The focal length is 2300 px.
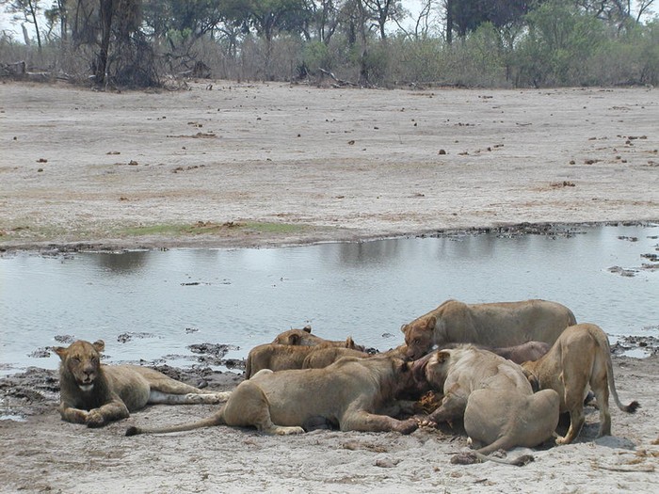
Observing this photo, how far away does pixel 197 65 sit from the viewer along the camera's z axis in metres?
74.4

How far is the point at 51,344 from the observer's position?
20.5 m

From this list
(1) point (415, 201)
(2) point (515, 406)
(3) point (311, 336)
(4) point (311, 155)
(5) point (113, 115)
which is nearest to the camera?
(2) point (515, 406)

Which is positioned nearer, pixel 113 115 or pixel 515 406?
pixel 515 406

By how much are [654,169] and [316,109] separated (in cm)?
1881

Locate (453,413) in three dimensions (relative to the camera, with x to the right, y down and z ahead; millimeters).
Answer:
(788, 1060, 14648)

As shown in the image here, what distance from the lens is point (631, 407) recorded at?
15.1 meters

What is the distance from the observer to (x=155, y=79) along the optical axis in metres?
68.4

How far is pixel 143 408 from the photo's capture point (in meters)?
16.8

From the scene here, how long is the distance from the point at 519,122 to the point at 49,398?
144 feet

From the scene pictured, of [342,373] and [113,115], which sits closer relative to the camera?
[342,373]

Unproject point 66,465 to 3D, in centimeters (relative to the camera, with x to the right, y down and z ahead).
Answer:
(-154, 128, 1348)

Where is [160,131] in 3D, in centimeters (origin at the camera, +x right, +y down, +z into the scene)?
(-396, -271, 5397)

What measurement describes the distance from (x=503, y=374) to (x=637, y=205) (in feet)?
81.1

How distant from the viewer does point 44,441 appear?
14.5 meters

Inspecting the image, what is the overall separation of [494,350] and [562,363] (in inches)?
109

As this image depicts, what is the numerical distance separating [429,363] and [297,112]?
45338 mm

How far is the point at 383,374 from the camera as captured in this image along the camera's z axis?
15.7m

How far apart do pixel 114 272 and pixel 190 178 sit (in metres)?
15.4

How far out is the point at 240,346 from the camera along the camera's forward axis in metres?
20.3

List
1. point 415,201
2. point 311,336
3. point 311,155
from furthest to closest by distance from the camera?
point 311,155 > point 415,201 > point 311,336

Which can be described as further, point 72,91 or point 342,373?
point 72,91

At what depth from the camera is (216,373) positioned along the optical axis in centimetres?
1844
